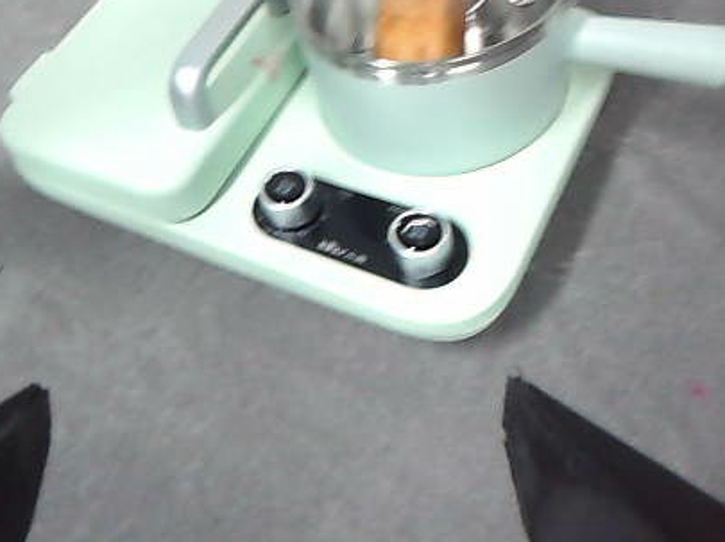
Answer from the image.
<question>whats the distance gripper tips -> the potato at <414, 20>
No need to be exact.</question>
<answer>0.36 m</answer>
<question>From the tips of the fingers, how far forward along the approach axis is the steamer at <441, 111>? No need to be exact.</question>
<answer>0.32 m</answer>
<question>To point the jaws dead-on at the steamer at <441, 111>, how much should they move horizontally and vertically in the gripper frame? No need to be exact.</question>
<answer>Right: 0.09 m and down: 0.03 m</answer>
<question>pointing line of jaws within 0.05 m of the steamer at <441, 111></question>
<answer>No</answer>
